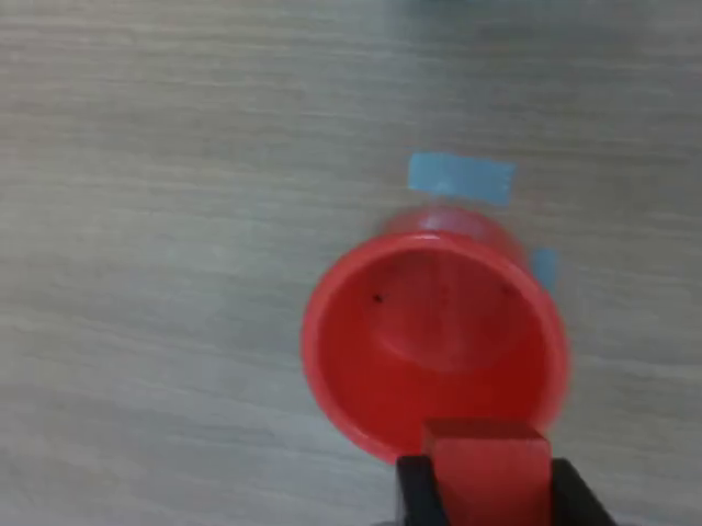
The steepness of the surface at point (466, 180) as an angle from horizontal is 0°.
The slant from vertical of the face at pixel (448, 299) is 83°.
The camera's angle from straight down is 22°.
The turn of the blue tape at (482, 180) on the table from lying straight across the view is 8°.
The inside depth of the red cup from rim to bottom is 6.5 centimeters.
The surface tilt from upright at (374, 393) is 1°.
